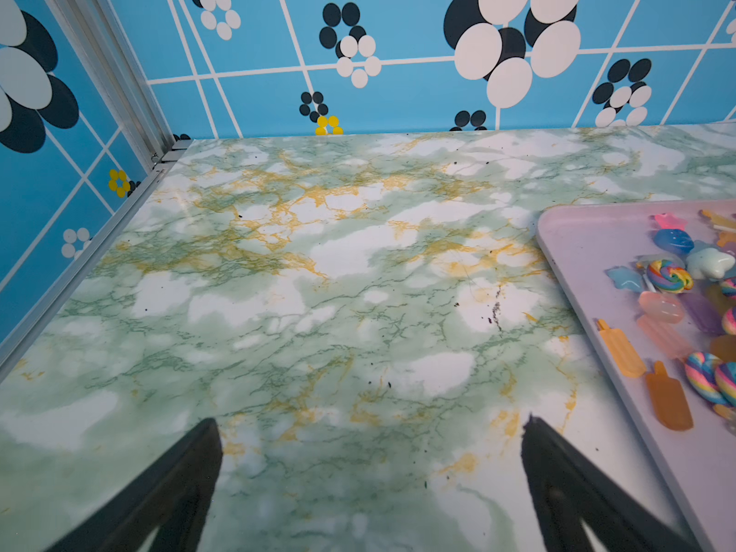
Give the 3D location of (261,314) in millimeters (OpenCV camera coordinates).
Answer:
(-76, 25, 223)

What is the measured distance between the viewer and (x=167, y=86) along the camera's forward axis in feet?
1.243

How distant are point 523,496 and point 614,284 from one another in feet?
0.521

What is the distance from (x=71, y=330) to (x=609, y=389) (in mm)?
353

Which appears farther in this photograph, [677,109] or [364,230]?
[677,109]

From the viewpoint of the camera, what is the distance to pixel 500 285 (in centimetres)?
23.4

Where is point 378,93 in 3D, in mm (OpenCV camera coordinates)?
(14, -223, 392)

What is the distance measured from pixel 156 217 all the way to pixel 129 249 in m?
0.042

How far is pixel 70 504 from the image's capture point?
0.157 metres

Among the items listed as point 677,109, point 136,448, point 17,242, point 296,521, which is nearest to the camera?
point 296,521

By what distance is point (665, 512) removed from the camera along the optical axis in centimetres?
15.0

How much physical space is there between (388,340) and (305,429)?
71 mm

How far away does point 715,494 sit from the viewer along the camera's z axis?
153 mm

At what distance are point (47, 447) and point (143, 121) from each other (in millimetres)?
361

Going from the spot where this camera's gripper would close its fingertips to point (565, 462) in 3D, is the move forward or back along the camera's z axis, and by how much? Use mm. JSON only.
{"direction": "back", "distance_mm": 26}

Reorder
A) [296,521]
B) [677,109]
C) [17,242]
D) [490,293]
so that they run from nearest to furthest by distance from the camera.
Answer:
[296,521], [490,293], [17,242], [677,109]

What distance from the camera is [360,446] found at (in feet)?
0.557

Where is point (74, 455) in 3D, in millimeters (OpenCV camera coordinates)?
(-158, 90, 170)

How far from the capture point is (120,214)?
0.339m

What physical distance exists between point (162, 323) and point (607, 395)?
28.8 centimetres

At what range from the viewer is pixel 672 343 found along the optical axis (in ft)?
0.653

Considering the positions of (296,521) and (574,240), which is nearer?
(296,521)

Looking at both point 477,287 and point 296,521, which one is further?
point 477,287

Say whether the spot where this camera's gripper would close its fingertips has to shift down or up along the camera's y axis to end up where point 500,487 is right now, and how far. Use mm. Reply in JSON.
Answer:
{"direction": "down", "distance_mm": 52}

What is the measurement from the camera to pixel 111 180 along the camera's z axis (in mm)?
347

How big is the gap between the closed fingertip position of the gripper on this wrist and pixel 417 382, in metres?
0.099

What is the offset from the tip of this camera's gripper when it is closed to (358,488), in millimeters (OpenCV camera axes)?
(-4, 53, 61)
